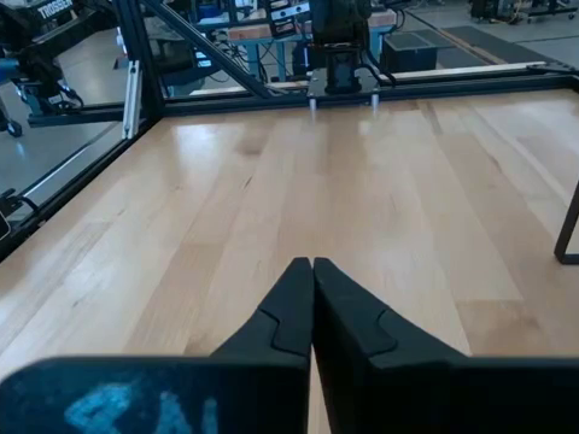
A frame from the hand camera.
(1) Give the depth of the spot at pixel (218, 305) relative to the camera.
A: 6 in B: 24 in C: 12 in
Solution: C
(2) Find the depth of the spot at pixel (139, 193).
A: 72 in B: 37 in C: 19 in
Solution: C
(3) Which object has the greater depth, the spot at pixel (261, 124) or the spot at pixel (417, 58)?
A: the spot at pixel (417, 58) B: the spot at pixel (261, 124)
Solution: A
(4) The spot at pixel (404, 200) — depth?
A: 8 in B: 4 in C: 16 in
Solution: C
